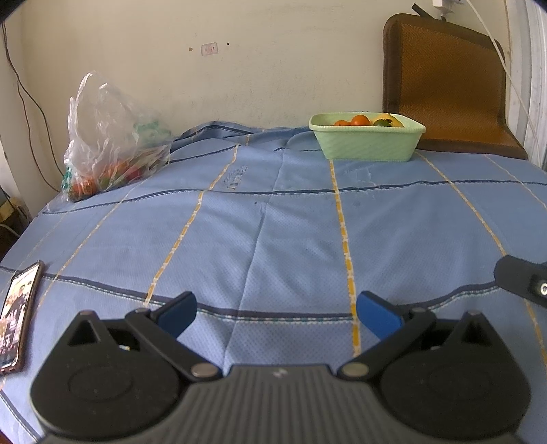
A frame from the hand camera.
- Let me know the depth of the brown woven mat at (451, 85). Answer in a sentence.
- Its depth is about 38.6 cm.
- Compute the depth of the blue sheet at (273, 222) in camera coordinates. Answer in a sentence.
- The depth is 23.6 cm.
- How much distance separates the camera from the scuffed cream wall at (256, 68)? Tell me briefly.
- 42.0 cm.
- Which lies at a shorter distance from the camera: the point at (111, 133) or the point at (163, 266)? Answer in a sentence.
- I'd say the point at (163, 266).
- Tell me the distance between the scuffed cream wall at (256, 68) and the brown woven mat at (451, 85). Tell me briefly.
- About 41.6 cm, straight-line.
